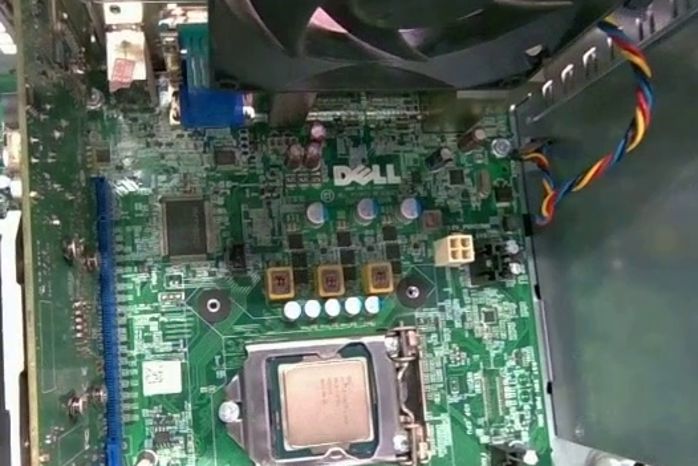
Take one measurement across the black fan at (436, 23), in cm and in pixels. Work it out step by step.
Real size: about 9.2 cm
Opposite edges: (210, 23), (591, 23)
Size in pixels = 591 - 210 = 381 px
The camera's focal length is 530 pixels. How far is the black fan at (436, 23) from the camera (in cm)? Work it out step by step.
Depth = focal length * real size / size in pixels = 530 * 9.2 / 381 = 12.8 cm
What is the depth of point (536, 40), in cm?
13.8
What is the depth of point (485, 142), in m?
0.212
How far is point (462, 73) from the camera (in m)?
0.152
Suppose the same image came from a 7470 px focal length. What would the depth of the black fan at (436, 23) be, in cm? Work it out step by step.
Depth = focal length * real size / size in pixels = 7470 * 9.2 / 381 = 180.4 cm
